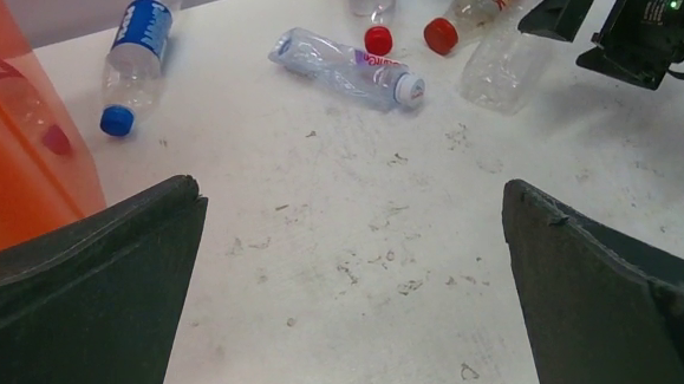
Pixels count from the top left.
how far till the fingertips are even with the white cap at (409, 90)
Roughly 0.282 meters
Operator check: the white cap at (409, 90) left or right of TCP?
Right
